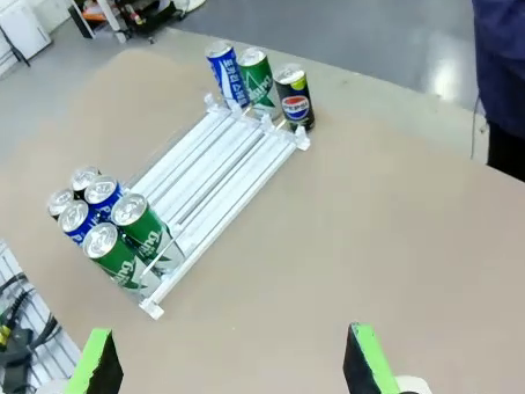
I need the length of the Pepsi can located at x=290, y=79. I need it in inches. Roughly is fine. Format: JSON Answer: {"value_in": 4}
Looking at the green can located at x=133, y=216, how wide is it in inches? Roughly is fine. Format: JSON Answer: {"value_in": 2}
